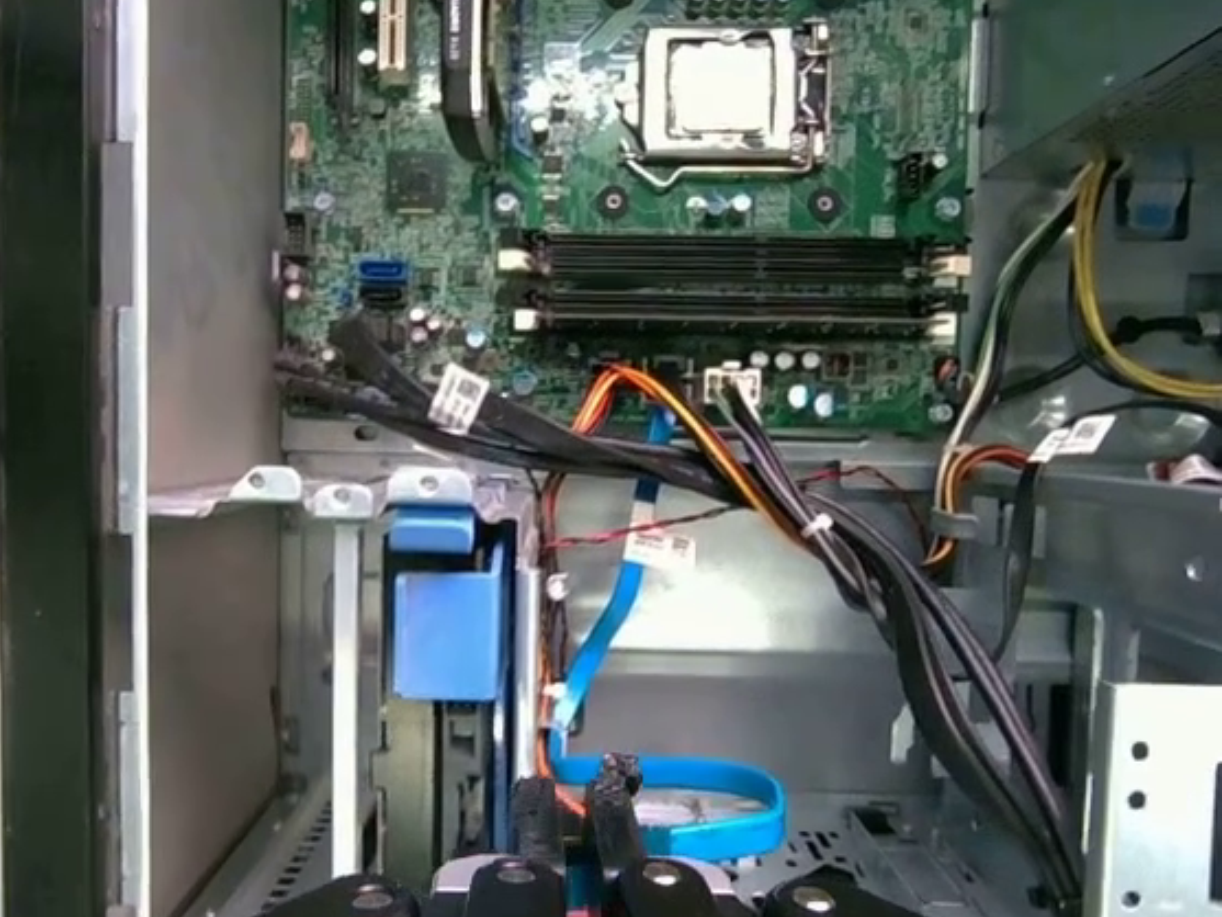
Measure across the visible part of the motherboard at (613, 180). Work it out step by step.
Physical span: about 24.4 cm
Endpoints: (285, 174), (970, 187)
Apparent span = sqrt((970 - 285)^2 + (187 - 174)^2) = 685 px
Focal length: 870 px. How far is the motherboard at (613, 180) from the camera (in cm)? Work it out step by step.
Depth = focal length * physical span / apparent span = 870 * 24.4 / 685 = 31.0 cm
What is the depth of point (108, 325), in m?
0.167
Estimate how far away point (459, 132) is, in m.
0.262
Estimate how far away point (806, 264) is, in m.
0.303
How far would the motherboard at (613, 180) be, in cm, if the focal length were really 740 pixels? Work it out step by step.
Depth = focal length * physical span / apparent span = 740 * 24.4 / 685 = 26.4 cm
